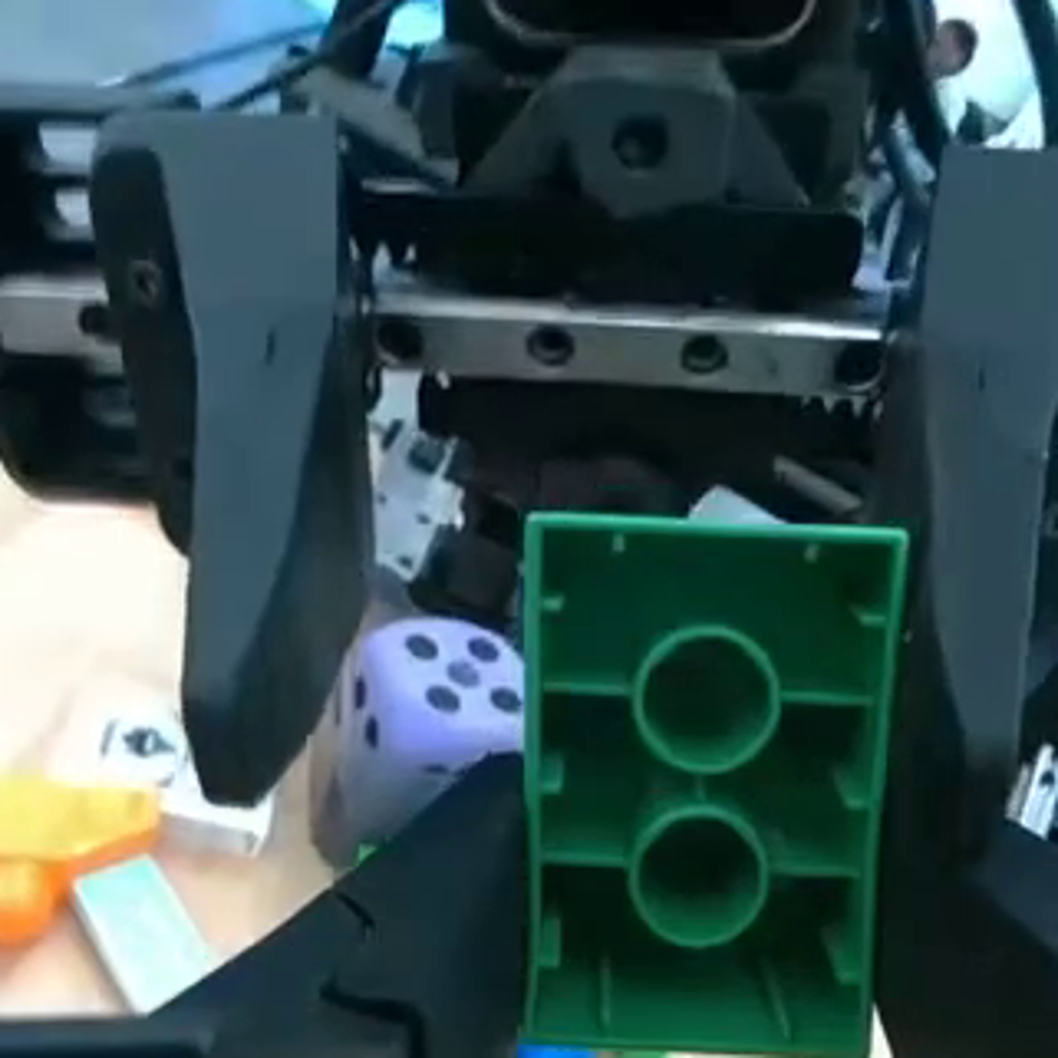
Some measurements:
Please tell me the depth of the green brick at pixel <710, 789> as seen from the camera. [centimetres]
Around 9.2 centimetres
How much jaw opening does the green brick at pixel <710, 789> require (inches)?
Around 1.2 inches
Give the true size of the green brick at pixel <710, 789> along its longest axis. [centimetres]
Around 4.6 centimetres
